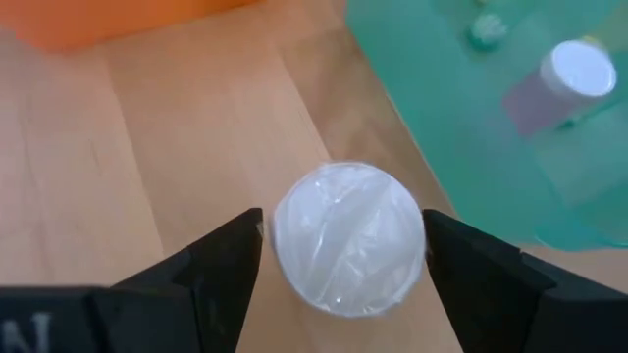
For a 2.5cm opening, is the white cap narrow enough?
No

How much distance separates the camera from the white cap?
9.4cm

